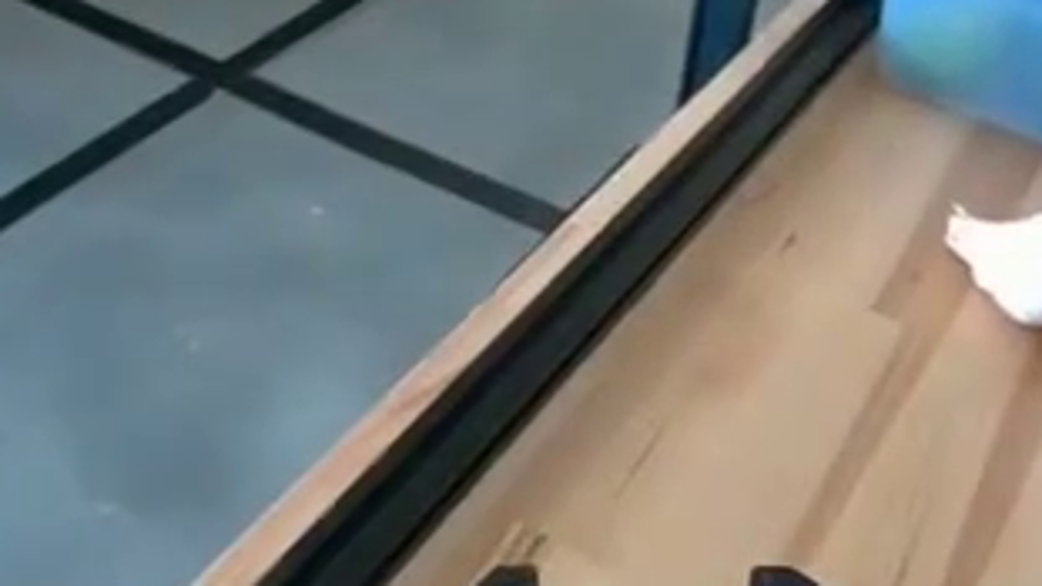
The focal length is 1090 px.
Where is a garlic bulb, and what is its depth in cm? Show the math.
Location: (1036, 259)
Edges: (1026, 323), (1032, 216)
Size in the image = √((1032 − 1026)² + (323 − 216)²) = 107 px
Physical size ≈ 3.6 cm
Distance from the camera = focal length × physical size ÷ size in the image = 1090 × 3.6 ÷ 107 = 36.7 cm
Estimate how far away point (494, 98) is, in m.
1.97
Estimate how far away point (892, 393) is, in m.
0.36
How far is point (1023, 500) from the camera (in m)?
0.33
